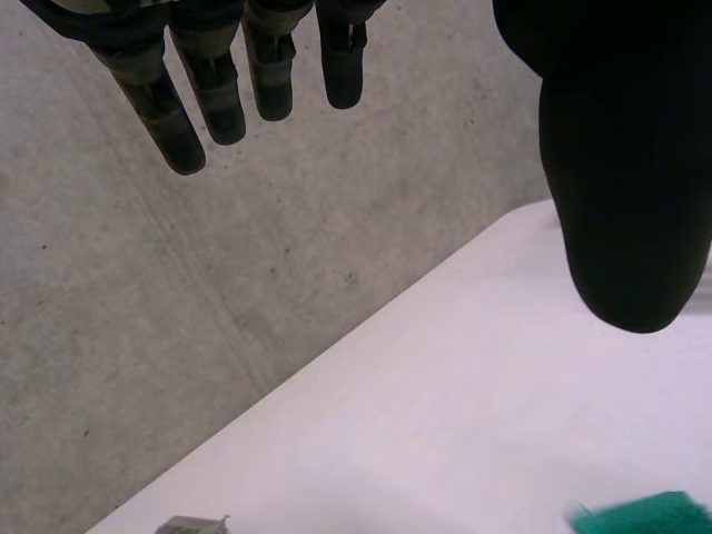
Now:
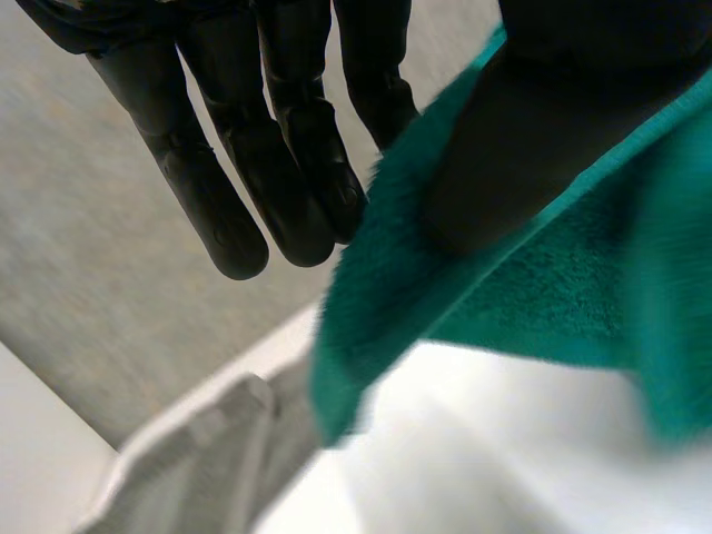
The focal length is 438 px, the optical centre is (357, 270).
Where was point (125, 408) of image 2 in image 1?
out of view
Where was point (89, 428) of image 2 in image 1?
out of view
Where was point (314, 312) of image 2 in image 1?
[157, 491]
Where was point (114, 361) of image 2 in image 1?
out of view
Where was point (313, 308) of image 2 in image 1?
[157, 485]
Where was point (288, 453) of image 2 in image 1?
out of view
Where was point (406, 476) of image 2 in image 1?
out of view
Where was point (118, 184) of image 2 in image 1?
out of view
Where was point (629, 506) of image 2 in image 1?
out of view
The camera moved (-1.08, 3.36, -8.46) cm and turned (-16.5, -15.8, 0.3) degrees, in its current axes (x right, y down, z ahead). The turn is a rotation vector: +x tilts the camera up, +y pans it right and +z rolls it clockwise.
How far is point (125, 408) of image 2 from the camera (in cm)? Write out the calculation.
Same point in image 1: out of view, so can't triangulate
Depth by eye ≈ 69.3 cm
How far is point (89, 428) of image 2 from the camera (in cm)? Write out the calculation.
Same point in image 1: out of view, so can't triangulate
Depth by eye ≈ 66.4 cm
